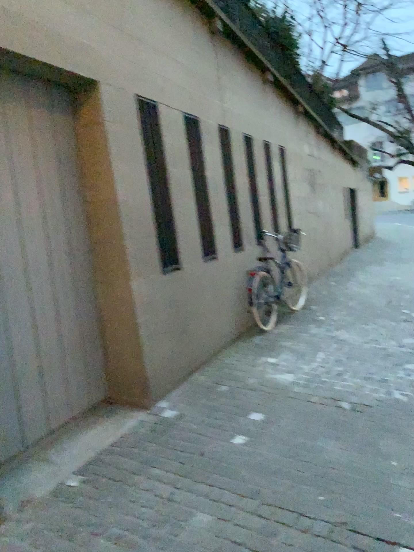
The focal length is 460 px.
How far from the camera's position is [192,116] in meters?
4.66

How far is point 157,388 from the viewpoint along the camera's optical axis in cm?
365

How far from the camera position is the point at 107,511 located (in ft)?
7.17

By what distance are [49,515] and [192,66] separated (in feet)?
13.7

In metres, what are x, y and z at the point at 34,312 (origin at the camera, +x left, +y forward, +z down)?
(1.09, 2.92, 0.27)

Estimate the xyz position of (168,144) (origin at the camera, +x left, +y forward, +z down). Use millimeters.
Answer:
(342, 4137, -1134)

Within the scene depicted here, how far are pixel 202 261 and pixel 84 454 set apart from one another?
7.86 ft

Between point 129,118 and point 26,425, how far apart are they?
7.61 feet

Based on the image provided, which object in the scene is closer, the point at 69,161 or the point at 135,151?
the point at 69,161

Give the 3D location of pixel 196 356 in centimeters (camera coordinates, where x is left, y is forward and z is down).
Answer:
(9, 434, 81)

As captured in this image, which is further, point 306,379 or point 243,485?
point 306,379

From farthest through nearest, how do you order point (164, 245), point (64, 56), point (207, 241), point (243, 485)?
point (207, 241) > point (164, 245) > point (64, 56) > point (243, 485)

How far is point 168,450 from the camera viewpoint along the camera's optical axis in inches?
106

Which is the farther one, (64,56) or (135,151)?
(135,151)

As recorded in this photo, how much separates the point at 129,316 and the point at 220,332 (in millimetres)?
1683

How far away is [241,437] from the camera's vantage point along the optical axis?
2793 mm

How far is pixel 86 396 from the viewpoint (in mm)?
3381

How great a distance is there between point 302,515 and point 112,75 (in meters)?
3.07

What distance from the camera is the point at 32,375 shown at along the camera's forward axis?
290 cm

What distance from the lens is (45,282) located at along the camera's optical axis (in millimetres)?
3016

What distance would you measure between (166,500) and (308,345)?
2.58 metres

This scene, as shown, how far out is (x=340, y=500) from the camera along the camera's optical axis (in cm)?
216

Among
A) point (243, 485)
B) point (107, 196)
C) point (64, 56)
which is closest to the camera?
point (243, 485)
